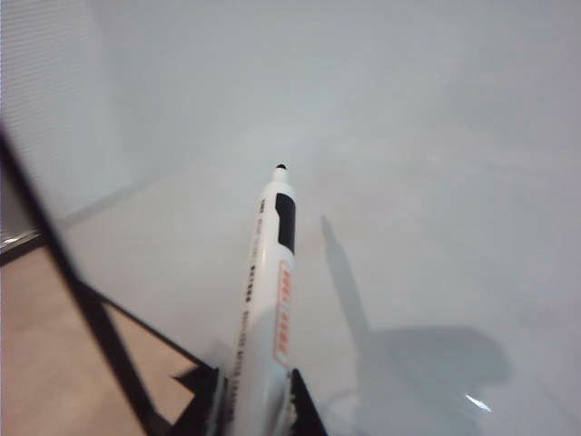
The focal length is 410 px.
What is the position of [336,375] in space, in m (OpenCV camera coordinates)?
(0.033, 0.129, 0.336)

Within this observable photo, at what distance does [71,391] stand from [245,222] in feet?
4.689

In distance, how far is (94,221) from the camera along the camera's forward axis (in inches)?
20.60

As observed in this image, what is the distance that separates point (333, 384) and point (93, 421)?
4.107 ft

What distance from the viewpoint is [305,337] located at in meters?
0.338

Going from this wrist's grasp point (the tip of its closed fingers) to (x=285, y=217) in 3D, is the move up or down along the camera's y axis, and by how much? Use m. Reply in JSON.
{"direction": "up", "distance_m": 0.037}

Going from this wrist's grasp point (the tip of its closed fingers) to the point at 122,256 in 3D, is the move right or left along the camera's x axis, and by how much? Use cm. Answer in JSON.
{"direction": "left", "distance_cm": 21.0}

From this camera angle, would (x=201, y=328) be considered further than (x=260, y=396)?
Yes

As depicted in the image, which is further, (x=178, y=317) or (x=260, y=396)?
(x=178, y=317)

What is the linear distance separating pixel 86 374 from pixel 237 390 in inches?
64.00

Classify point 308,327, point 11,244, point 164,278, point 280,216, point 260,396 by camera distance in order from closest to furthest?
point 260,396, point 280,216, point 308,327, point 164,278, point 11,244

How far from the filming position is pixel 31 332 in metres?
1.682

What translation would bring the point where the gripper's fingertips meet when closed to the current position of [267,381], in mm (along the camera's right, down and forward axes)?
(2, 0, -2)

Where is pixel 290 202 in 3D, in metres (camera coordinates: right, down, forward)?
(-0.002, -0.006, 0.155)

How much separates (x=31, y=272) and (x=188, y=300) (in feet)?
6.612

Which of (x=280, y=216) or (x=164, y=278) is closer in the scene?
(x=280, y=216)

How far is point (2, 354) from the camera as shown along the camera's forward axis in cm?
159.7

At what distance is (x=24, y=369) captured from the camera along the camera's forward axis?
1523mm

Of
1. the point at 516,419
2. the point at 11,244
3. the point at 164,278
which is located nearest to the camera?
the point at 516,419

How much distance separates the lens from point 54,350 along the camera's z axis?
62.30 inches

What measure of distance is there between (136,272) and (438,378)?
1.274 feet

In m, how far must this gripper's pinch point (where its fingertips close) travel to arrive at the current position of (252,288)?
0.028

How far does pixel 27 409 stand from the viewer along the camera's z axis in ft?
4.483

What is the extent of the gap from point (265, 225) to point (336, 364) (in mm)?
223

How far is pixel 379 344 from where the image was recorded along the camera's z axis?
283 mm

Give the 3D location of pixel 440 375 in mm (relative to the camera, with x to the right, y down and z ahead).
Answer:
(90, 99, 258)

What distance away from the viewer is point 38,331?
168.2cm
